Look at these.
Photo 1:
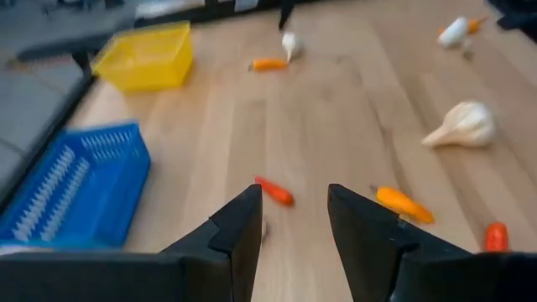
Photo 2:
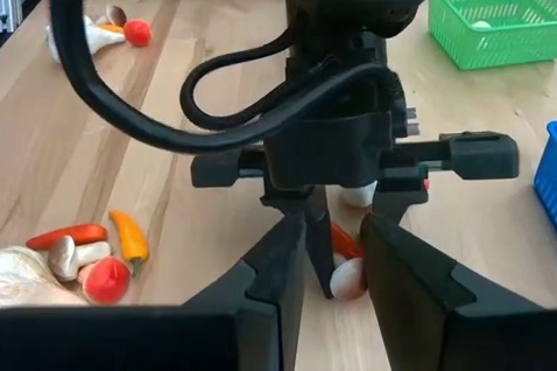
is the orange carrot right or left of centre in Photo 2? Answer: Left
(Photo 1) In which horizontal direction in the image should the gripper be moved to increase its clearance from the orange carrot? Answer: Left
